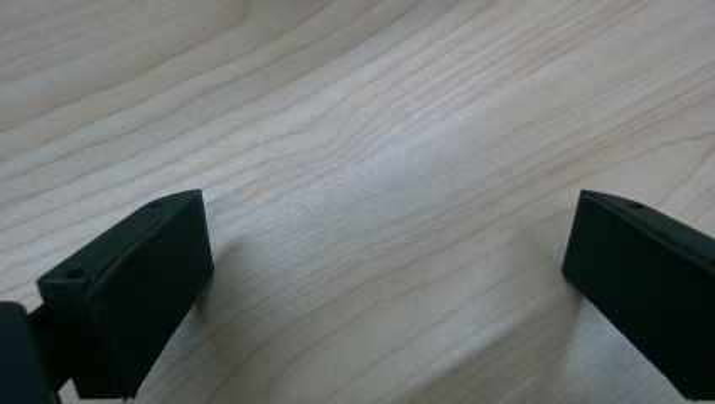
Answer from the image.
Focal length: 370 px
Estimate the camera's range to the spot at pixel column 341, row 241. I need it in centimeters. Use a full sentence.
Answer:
The estimated depth of the spot at pixel column 341, row 241 from the camera is 9.2 centimeters.
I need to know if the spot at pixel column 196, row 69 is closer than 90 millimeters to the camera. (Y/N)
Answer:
N
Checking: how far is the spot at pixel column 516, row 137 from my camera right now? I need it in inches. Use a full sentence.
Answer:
Looking through the camera, the spot at pixel column 516, row 137 is about 4.3 inches away.
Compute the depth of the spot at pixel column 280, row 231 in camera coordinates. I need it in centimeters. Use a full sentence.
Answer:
The spot at pixel column 280, row 231 is at a depth of 9.3 centimeters.
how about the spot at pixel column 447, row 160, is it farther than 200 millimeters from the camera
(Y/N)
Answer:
N
